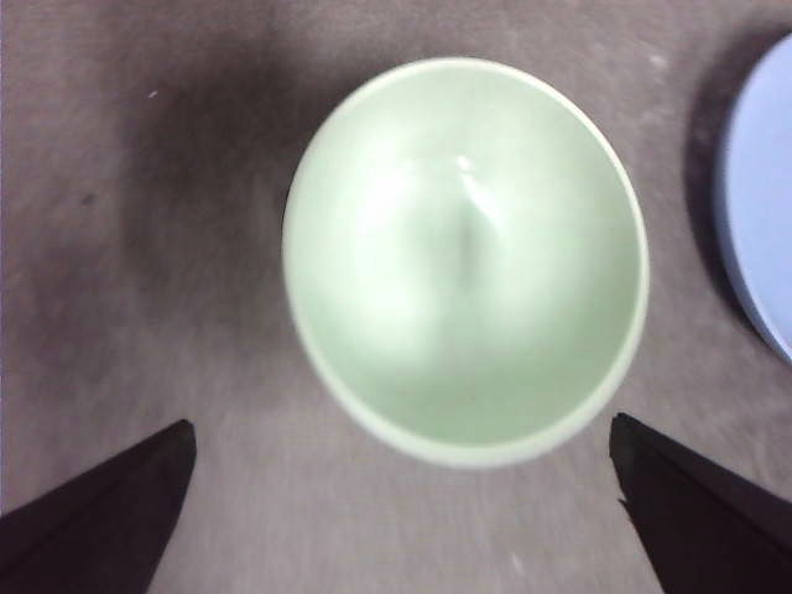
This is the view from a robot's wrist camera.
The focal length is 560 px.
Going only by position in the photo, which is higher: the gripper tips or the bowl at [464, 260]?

The bowl at [464, 260]

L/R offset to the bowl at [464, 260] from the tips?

Right 2.6 centimetres

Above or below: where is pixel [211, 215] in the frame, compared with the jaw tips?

Above

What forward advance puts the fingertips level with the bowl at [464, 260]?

13.6 centimetres

